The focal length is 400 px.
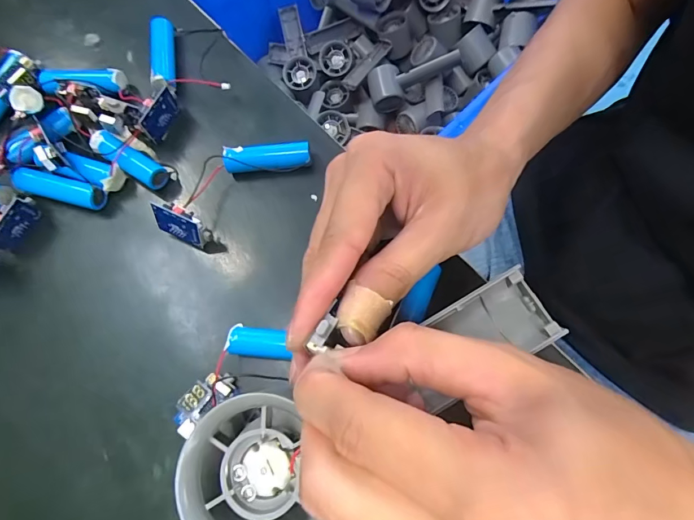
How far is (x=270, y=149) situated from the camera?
0.232 m

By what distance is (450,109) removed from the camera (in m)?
0.680

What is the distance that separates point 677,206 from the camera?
0.290 metres

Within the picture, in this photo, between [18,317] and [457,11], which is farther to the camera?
[457,11]

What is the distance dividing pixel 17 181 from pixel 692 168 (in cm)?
44.5

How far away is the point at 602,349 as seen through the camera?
33.4 centimetres

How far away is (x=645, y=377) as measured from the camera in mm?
321

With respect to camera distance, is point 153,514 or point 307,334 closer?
point 307,334

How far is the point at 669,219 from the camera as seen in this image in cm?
29.2

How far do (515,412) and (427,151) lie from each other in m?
0.104

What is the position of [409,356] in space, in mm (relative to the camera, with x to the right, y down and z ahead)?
(20, 31, 126)

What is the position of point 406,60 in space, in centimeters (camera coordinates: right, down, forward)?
(10.6, -35.4, 69.9)

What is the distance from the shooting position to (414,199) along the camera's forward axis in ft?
0.549

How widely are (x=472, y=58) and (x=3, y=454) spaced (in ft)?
2.486

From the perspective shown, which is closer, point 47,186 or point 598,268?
point 47,186

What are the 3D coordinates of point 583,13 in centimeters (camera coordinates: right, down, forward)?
(16.2, -16.8, 26.8)

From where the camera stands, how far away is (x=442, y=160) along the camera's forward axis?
166 millimetres

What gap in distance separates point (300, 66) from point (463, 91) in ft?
0.946

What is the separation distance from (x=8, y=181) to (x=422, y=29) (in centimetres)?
70.1

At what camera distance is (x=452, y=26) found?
673 millimetres

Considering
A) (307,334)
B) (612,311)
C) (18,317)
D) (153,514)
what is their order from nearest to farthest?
(307,334) → (153,514) → (18,317) → (612,311)

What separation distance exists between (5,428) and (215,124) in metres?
0.203

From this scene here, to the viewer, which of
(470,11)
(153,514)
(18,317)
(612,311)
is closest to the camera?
(153,514)
